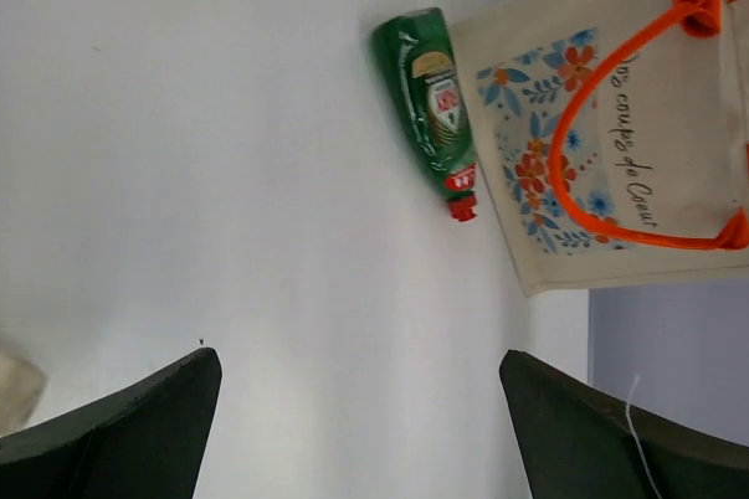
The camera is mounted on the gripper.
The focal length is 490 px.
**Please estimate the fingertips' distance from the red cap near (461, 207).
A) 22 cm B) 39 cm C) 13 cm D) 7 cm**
B)

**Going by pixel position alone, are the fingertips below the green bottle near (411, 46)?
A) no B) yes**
B)

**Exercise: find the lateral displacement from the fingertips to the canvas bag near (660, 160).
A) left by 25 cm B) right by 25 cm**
B)

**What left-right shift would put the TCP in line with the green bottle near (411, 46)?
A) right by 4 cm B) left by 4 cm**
A)

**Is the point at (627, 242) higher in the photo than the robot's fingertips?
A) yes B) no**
A)

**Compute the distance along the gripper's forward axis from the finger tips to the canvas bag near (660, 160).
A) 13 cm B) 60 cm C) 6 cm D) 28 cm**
D)

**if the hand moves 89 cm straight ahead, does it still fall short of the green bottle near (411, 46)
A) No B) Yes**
A)

